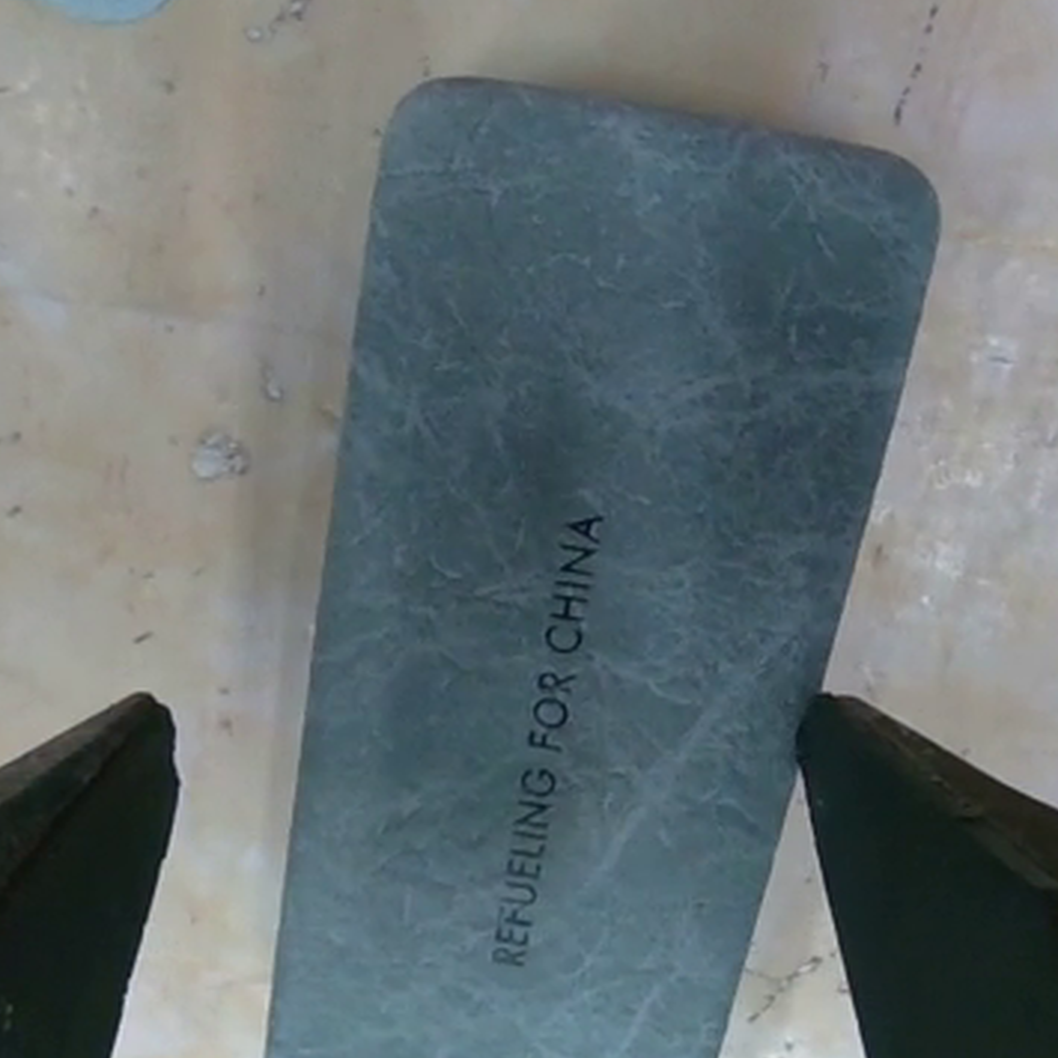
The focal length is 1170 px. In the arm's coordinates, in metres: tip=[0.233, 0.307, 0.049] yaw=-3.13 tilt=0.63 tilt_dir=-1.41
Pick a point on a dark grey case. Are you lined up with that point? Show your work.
Dark grey case: pixel (600, 639)
Going straight down, the gripper lands at: (498, 706)
Error right in the image: about 0.013 m
Error up in the image: about 0.010 m
Image right, in the arm's axes = (cos(yaw), sin(yaw)) = (cos(-3.13), sin(-3.13)) = (-1.000, -0.012)
Image up, in the arm's axes = (-sin(yaw), cos(yaw)) = (0.012, -1.000)
Move = error right * image right + error up * image up = 0.013 * (-1.000, -0.012) + 0.010 * (0.012, -1.000) = (-0.013, -0.010) m
New position = tip + move = (0.233, 0.307) + (-0.013, -0.010) = (0.220, 0.297) m
Distance to move = sqrt((-0.013)^2 + (-0.010)^2) = 0.016 m
Lined up (within 0.02 m)? 0.016 < 0.02, so yes
